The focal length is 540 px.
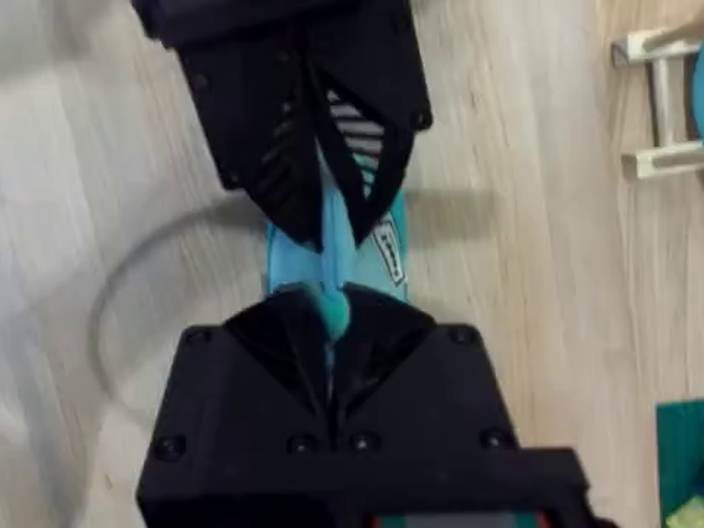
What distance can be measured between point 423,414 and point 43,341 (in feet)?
0.893

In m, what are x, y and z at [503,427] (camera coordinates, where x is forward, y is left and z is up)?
(0.130, -0.036, -0.039)

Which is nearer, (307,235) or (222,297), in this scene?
(307,235)

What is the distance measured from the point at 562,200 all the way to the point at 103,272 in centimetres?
28.5

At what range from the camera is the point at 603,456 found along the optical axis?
368 mm

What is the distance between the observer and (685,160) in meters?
0.304

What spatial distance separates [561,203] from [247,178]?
218mm

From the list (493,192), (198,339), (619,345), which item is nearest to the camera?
(198,339)

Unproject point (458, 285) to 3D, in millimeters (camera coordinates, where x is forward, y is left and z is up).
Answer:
(341, -66, -13)

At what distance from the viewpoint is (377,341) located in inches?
6.78

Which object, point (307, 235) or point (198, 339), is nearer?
point (198, 339)

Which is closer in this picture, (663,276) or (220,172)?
(220,172)

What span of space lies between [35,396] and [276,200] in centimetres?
21.7

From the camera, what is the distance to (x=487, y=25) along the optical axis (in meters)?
0.322

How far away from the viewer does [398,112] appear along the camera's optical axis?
209mm

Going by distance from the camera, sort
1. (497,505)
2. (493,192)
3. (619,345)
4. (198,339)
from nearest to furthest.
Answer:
1. (497,505)
2. (198,339)
3. (493,192)
4. (619,345)

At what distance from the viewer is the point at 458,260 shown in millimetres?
339

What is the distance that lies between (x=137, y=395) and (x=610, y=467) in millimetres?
313

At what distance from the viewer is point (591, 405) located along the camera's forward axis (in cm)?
36.2

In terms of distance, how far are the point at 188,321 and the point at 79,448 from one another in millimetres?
105

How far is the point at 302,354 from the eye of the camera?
0.165 m

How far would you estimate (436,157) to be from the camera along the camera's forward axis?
0.329 m

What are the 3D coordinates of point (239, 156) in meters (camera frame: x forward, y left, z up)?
(0.202, 0.043, 0.041)
